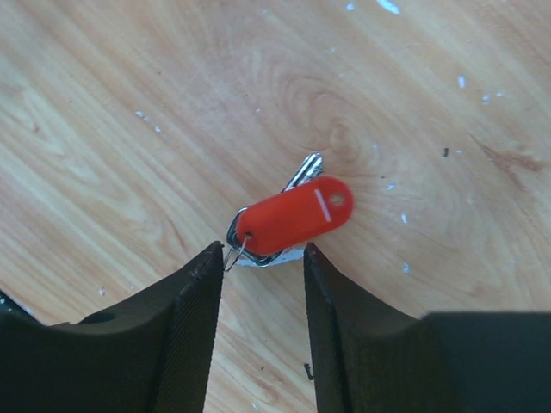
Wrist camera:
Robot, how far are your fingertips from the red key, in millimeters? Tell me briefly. roughly 25 mm
